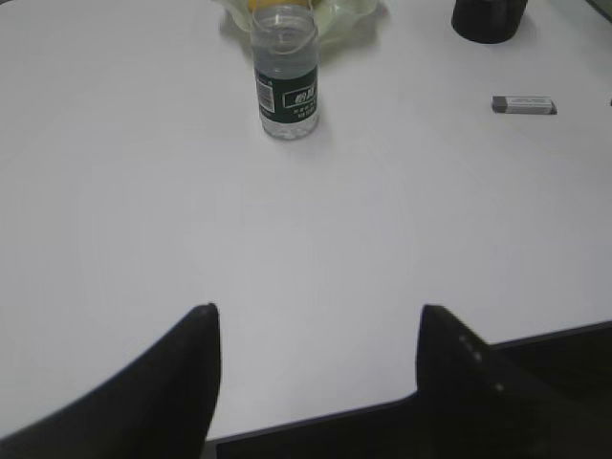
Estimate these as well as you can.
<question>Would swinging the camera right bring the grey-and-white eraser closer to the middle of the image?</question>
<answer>Yes</answer>
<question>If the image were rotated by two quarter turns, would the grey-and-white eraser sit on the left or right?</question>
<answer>Left</answer>
